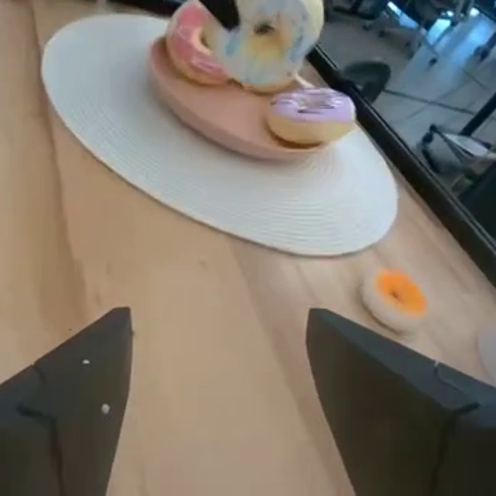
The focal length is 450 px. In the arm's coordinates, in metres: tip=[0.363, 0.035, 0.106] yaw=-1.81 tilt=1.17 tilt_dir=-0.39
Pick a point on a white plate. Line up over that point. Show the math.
White plate: pixel (270, 207)
Spot straight below the gripper: (115, 484)
Error right in the picture ~ 0.102 m
Error up in the picture ~ 0.216 m
Picture right, in the arm's axes = (cos(yaw), sin(yaw)) = (cos(-1.81), sin(-1.81)) = (-0.237, -0.972)
Picture up, in the arm's axes = (-sin(yaw), cos(yaw)) = (0.972, -0.237)
Move = error right * picture right + error up * picture up = 0.102 * (-0.237, -0.972) + 0.216 * (0.972, -0.237) = (0.186, -0.150) m
Goal = tip + move = (0.363, 0.035) + (0.186, -0.150) = (0.549, -0.115) m
Length of the move = sqrt(0.186**2 + (-0.150)**2) = 0.239 m
Lined up before the move (within 0.02 m)? 0.239 >= 0.02, so no
